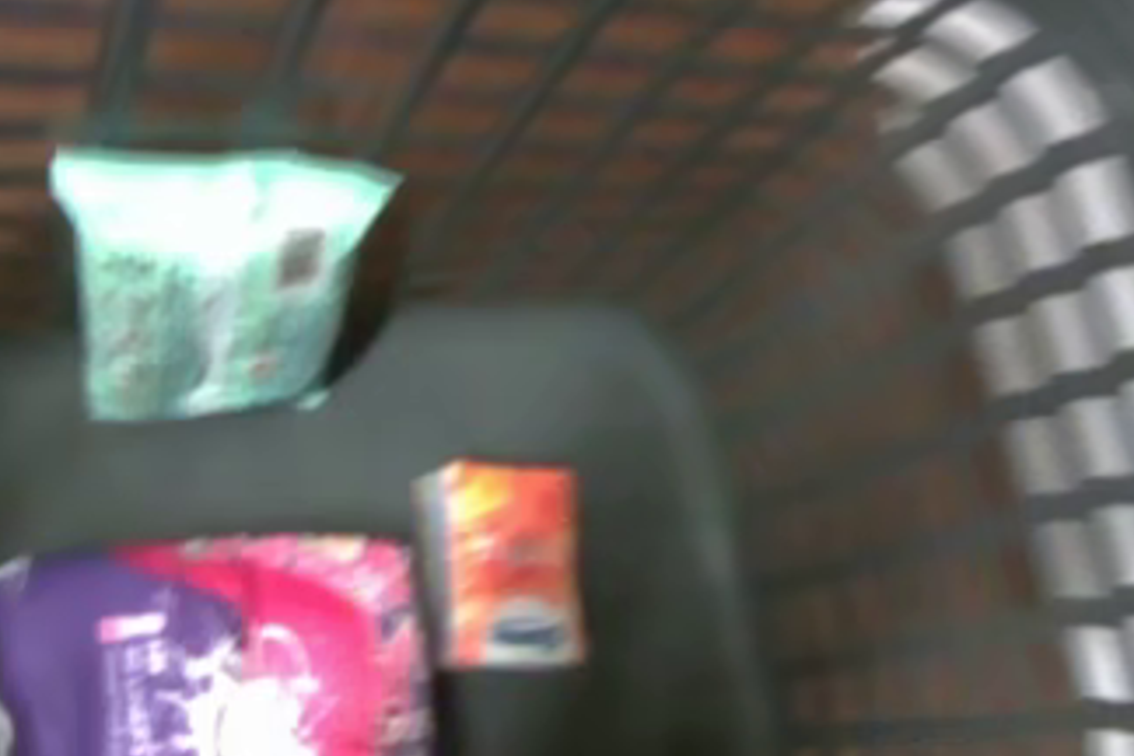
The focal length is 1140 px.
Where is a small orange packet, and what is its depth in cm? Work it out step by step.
Position in the image: (498, 509)
Opposite edges: (495, 468), (505, 667)
Size in pixels = sqrt((505 - 495)^2 + (667 - 468)^2) = 199 px
Actual size ≈ 7.2 cm
Depth = focal length * actual size / size in pixels = 1140 * 7.2 / 199 = 41.2 cm
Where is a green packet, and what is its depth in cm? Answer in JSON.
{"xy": [218, 236], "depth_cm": 30.1}
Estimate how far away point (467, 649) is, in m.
0.397
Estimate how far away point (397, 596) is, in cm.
36.0
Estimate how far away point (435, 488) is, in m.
0.416
